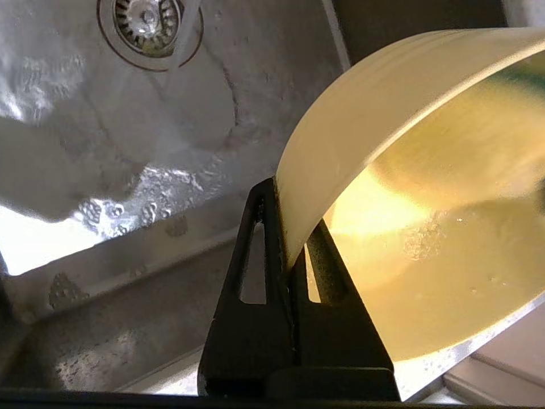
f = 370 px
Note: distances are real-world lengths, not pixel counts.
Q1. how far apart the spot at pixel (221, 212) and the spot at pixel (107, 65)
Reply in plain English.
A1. Close to 8.5 inches.

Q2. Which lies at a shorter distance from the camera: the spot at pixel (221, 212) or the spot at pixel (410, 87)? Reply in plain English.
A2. The spot at pixel (410, 87) is closest.

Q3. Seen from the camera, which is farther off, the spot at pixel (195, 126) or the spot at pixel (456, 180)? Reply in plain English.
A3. The spot at pixel (195, 126) is the farther one.

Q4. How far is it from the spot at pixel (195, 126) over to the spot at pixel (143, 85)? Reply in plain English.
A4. I get 3.0 inches.

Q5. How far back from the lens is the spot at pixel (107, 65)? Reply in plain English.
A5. About 15.9 inches.

